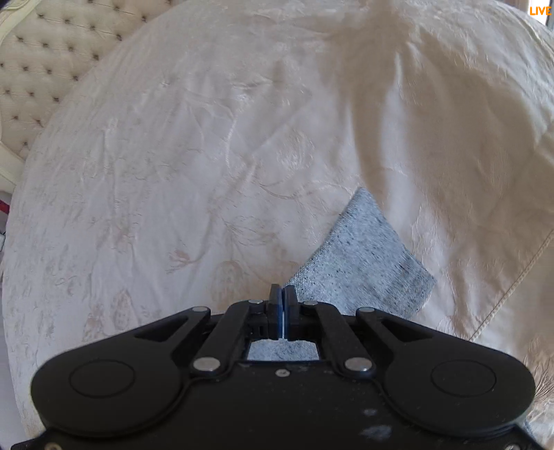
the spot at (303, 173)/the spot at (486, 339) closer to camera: The spot at (486, 339).
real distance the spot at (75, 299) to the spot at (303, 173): 47.3cm.
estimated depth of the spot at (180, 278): 32.4cm.
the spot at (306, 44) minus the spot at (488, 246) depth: 19.0cm.
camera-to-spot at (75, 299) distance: 35.7cm.
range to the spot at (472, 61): 19.3cm.
